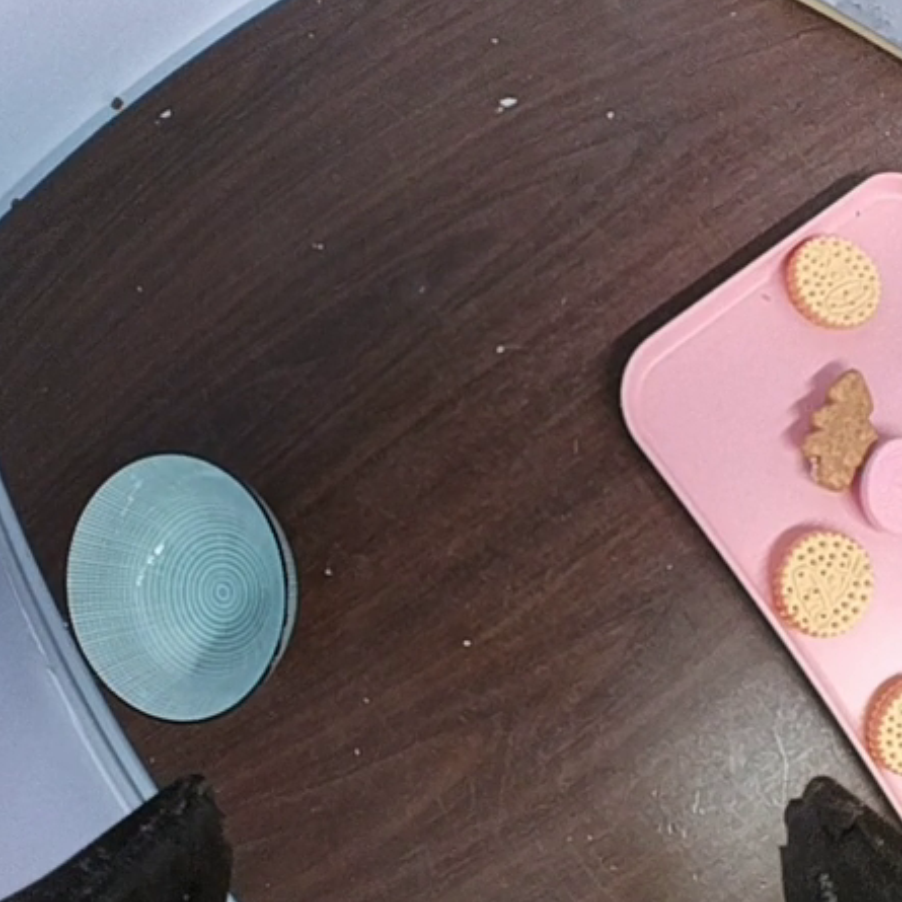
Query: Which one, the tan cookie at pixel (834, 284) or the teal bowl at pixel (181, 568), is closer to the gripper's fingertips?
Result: teal bowl
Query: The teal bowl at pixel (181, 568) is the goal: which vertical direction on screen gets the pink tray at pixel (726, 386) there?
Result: down
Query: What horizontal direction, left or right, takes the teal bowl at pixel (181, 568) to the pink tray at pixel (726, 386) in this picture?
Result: right
